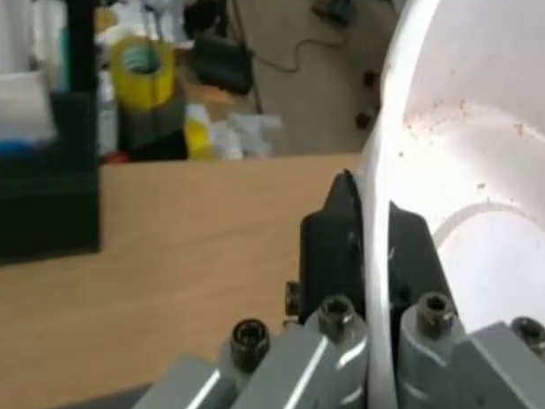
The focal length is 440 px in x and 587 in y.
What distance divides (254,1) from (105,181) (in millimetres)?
2424

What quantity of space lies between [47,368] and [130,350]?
0.265ft

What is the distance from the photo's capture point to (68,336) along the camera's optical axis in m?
0.497

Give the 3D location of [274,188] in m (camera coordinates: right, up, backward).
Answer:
(0.005, 0.020, -0.708)

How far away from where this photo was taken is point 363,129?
2362 mm

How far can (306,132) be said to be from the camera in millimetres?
2235

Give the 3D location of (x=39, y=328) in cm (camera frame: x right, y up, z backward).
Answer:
(-25.2, -10.2, -49.5)

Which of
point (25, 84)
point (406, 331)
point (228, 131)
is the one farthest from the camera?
point (228, 131)

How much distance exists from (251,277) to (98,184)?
211mm

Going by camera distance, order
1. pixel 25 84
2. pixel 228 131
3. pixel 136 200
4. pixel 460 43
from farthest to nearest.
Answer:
1. pixel 228 131
2. pixel 136 200
3. pixel 25 84
4. pixel 460 43

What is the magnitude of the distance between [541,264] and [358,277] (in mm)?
146

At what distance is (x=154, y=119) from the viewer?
35.65 inches

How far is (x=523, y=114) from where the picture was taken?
215mm

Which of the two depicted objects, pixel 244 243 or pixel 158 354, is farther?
pixel 244 243

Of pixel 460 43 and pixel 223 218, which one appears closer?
pixel 460 43

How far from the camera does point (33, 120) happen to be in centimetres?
47.5

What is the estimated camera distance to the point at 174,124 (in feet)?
3.152

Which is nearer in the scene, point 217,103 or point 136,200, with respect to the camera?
point 136,200

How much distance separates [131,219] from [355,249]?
53.4 centimetres

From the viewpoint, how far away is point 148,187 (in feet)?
2.109

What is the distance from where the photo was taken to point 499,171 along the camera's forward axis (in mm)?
211

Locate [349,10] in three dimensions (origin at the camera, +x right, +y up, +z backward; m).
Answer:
(0.571, 1.069, -3.124)

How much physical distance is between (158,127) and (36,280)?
43.9 cm
